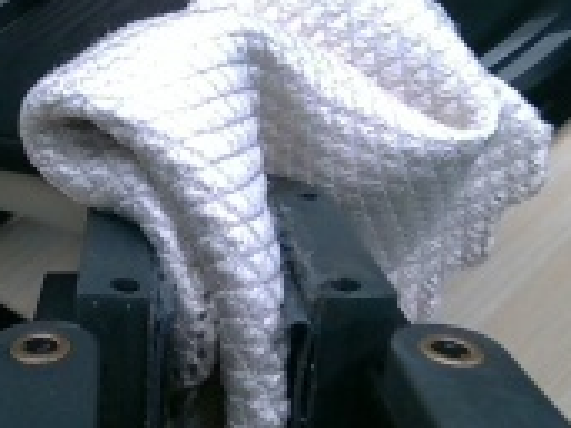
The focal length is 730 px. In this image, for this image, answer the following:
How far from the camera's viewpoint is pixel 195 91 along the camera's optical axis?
8.8 centimetres

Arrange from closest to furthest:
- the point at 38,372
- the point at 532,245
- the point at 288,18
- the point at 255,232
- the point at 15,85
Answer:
the point at 38,372 < the point at 255,232 < the point at 288,18 < the point at 15,85 < the point at 532,245

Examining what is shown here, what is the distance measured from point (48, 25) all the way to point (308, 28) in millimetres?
258

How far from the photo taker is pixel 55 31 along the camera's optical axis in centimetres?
32.6

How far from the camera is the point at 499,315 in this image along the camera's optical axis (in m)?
0.38

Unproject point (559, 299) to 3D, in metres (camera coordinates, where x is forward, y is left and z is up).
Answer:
(0.390, -0.132, -0.042)

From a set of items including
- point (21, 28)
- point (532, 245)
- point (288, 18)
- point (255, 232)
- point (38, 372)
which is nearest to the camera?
point (38, 372)

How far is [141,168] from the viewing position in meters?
0.09

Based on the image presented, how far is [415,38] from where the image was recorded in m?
0.11

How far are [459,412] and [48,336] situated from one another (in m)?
0.04

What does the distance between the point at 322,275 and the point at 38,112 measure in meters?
0.04

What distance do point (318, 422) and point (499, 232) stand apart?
350mm

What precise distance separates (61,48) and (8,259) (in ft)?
0.38

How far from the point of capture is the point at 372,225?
0.405 ft

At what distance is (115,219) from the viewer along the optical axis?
0.301 ft

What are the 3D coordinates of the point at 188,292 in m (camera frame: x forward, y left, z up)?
(0.088, 0.012, -0.010)

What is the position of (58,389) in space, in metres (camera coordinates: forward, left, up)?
(0.063, 0.020, -0.016)

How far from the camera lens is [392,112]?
0.11 m

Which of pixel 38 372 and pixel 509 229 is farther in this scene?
pixel 509 229

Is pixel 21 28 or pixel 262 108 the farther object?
pixel 21 28

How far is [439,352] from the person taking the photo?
76 mm
